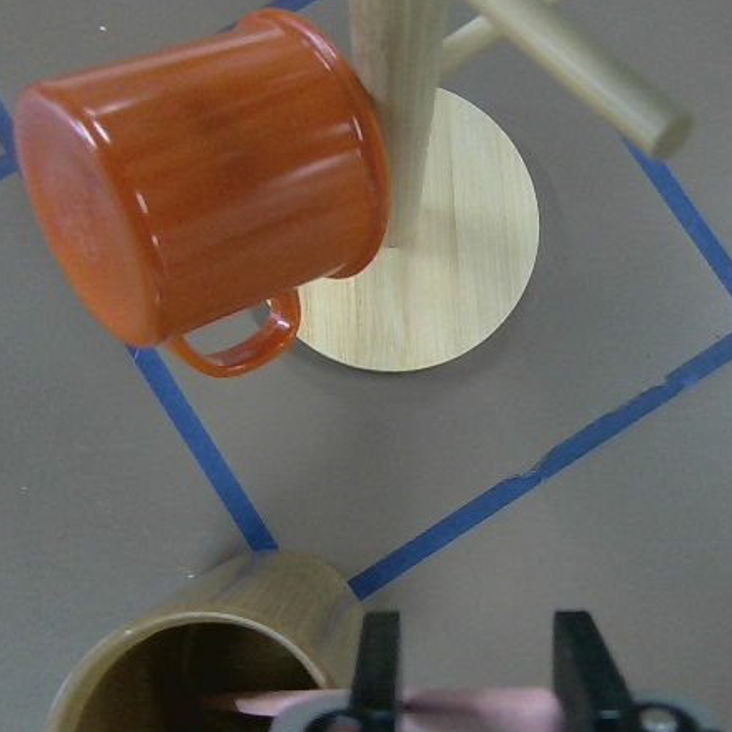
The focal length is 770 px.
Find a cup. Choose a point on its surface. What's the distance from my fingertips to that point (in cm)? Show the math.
Where the fingertips would meet: at (476, 658), depth ~ 16.0 cm
Cup: at (207, 178), depth ~ 17.5 cm
Ahead = object depth - fingertip depth = 17.5 - 16.0 = 1.5 cm
Right of the fingertips ~ -6.0 cm
Down from the fingertips ~ -10.3 cm
Total distance = sqrt(ahead**2 + right**2 + down**2) = sqrt(1.5**2 + (-6.0)**2 + (-10.3)**2) = 12.0 cm
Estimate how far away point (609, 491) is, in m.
0.338
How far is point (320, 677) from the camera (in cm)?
20.3
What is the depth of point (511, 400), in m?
0.340
